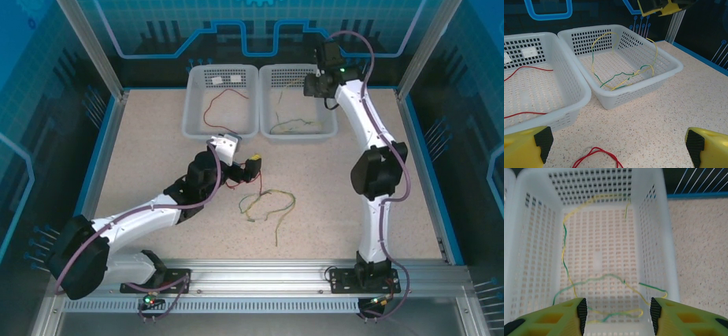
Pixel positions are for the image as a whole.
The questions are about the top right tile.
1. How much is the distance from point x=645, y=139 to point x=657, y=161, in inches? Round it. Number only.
2
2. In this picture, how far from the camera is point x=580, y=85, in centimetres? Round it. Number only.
28
